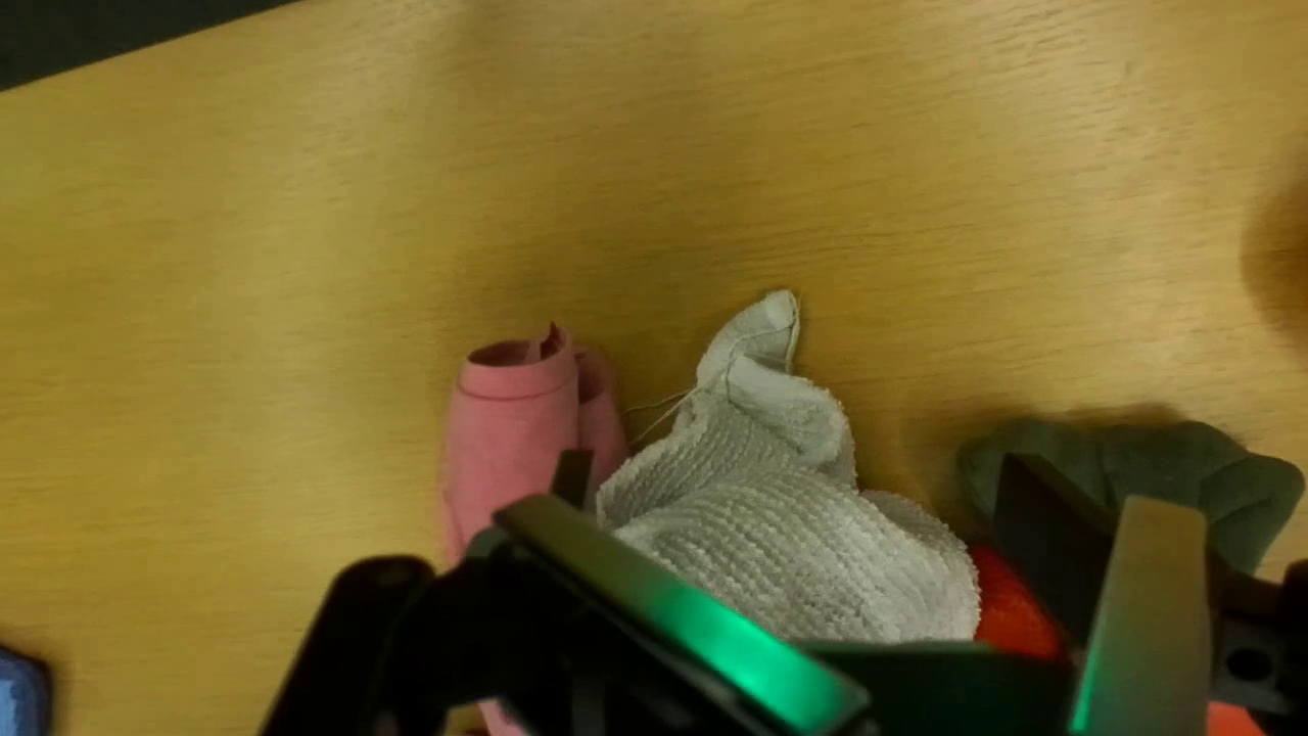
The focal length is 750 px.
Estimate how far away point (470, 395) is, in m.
0.267
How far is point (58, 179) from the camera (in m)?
0.364
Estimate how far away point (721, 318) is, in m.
0.314
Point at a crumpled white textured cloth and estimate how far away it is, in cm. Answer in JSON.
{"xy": [786, 533], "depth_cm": 22.3}
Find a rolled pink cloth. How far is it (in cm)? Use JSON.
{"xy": [512, 429], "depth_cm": 26.8}
